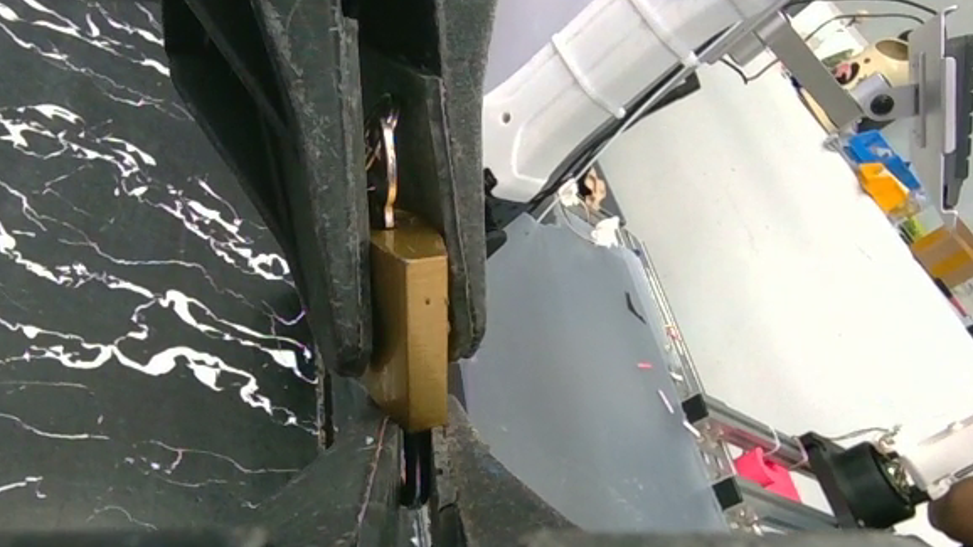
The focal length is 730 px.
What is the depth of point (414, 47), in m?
0.115
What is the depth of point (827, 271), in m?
2.394
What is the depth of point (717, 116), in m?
2.934
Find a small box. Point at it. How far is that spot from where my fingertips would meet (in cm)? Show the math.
Where the fingertips would meet: at (412, 405), depth ≈ 14.9 cm
Small box: at (950, 251), depth ≈ 216.0 cm
Ahead = object depth − fingertip depth = 216.0 − 14.9 = 201.1 cm
Right of the fingertips ≈ 158.0 cm
Down from the fingertips ≈ -21.8 cm
Total distance = √(ahead² + right² + down²) = √(201.1² + 158.0² + (-21.8)²) = 256.7 cm
